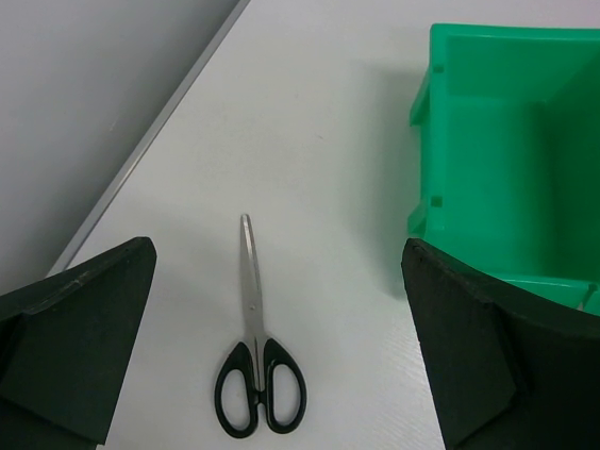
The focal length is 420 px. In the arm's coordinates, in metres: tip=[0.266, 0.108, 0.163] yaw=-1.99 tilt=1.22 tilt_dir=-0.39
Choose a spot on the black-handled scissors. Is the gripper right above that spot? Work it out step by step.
Black-handled scissors: at (260, 354)
Spot straight below the gripper: (304, 295)
Offset right in the image ≈ -0.031 m
Offset up in the image ≈ -0.041 m
Image right, in the arm's axes = (cos(yaw), sin(yaw)) = (cos(-1.99), sin(-1.99)) = (-0.407, -0.913)
Image up, in the arm's axes = (-sin(yaw), cos(yaw)) = (0.913, -0.407)
Move = offset right * image right + offset up * image up = -0.031 * (-0.407, -0.913) + (-0.041) * (0.913, -0.407) = (-0.025, 0.045) m
Goal = tip + move = (0.266, 0.108) + (-0.025, 0.045) = (0.241, 0.153) m
Distance to move = sqrt((-0.025)^2 + 0.045^2) = 0.051 m
Lined up (within 0.02 m)? 0.051 >= 0.02, so no
